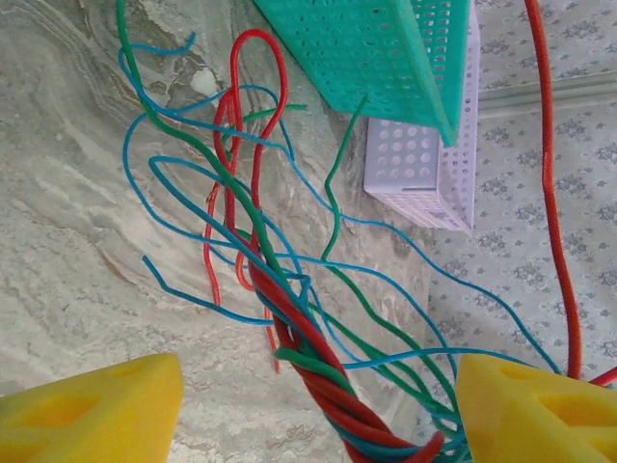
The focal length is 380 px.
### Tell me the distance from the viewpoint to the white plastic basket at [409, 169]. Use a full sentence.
The white plastic basket at [409, 169] lies at roughly 38.0 centimeters from the camera.

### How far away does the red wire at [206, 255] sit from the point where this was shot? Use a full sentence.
As far as I can tell, the red wire at [206, 255] is 21.4 centimeters from the camera.

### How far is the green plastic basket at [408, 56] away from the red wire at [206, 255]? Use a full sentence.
In the real scene, the green plastic basket at [408, 56] and the red wire at [206, 255] are separated by 15.9 centimeters, point to point.

